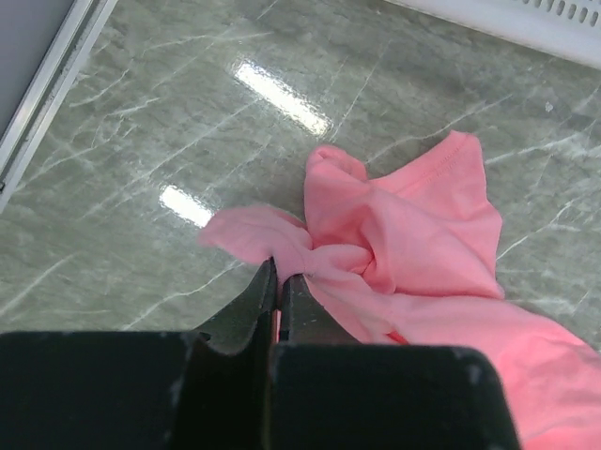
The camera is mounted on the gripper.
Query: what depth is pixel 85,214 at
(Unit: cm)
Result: 30.4 centimeters
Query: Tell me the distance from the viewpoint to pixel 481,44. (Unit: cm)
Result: 28.7 centimeters
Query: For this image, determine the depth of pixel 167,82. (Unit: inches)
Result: 11.2 inches
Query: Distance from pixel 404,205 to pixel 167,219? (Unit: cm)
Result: 19.3 centimeters
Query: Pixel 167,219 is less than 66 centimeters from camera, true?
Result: yep
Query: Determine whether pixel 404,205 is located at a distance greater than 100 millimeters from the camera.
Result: yep
